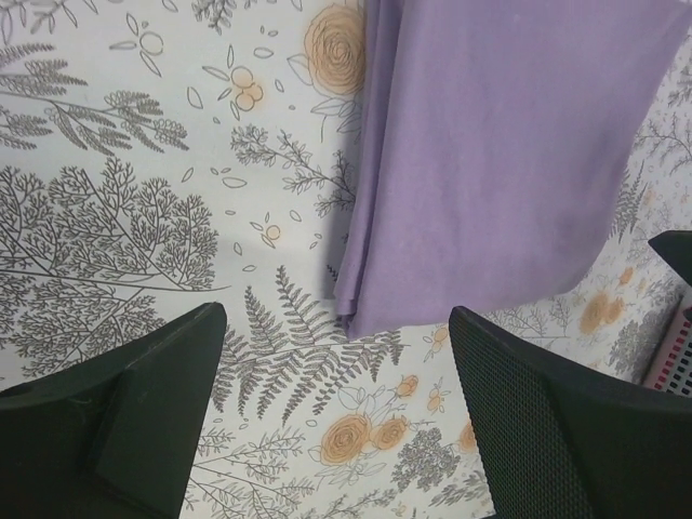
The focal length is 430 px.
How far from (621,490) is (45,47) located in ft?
0.648

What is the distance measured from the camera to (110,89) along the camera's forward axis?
0.159 meters

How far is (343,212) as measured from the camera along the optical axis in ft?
0.752

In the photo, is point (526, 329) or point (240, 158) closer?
point (240, 158)

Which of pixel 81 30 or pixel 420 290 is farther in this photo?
pixel 420 290

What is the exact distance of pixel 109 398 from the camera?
0.078m

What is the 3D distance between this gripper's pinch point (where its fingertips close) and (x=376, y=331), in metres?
0.101

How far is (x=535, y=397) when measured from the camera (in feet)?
0.275

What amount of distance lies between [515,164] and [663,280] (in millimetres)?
357

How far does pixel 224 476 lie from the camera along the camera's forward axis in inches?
9.60

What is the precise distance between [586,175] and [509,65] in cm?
11.2

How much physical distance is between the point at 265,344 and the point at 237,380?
0.079ft

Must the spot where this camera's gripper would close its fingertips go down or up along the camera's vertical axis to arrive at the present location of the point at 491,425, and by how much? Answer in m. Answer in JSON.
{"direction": "down", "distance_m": 0.024}

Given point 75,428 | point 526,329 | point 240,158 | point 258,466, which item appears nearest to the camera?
point 75,428

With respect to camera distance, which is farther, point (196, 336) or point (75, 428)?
point (196, 336)

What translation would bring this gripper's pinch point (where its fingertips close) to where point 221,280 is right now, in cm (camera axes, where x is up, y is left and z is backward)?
(1.0, 5.5, -5.6)

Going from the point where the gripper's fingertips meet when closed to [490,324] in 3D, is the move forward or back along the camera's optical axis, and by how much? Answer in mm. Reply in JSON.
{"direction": "back", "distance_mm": 28}

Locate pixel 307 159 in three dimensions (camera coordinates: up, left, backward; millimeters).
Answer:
(51, 15, -209)

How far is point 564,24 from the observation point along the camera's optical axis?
0.811 ft

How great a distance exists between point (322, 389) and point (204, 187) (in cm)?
14.3

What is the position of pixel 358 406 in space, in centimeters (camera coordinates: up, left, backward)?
(-9.5, -1.4, -28.3)

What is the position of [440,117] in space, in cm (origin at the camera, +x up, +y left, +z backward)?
(7.4, -5.2, -21.4)

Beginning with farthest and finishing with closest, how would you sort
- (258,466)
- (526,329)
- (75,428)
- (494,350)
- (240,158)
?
1. (526,329)
2. (258,466)
3. (240,158)
4. (494,350)
5. (75,428)

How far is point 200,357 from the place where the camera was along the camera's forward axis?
0.416ft

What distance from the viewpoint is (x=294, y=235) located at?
0.218 m

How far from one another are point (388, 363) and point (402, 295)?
0.226 feet

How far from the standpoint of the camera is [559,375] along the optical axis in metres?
0.084
